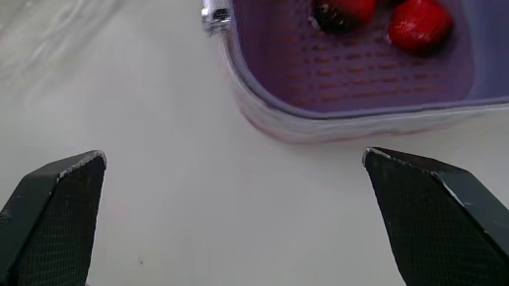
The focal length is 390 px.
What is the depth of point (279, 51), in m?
0.23
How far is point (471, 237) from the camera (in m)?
0.06
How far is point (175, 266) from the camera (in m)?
0.22
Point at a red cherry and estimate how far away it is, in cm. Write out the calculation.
Location: (421, 26)
Edge pixels: (395, 11), (446, 40)
Size in the image = sqrt((446 - 395)^2 + (40 - 11)^2) = 59 px
True size ≈ 3.2 cm
Distance = focal length * true size / size in the image = 390 * 3.2 / 59 = 21.2 cm
